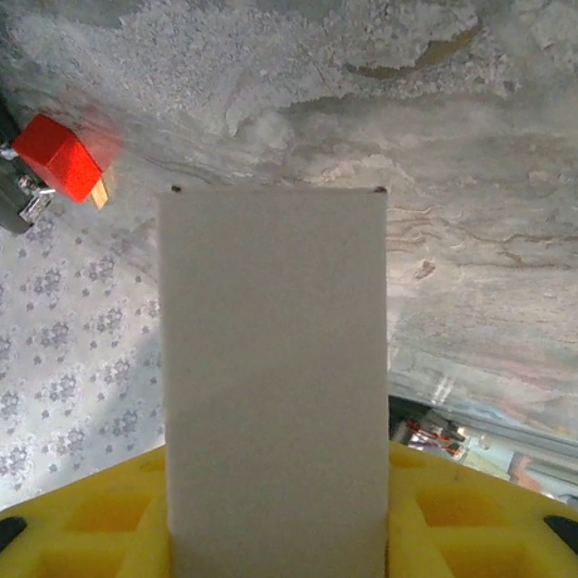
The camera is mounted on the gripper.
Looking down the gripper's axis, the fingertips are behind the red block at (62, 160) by 25.7 cm.
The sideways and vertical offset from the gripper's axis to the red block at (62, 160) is 14.4 cm to the left and 0.4 cm up.
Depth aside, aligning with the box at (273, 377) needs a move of 0.2 cm to the left and 3.2 cm up.
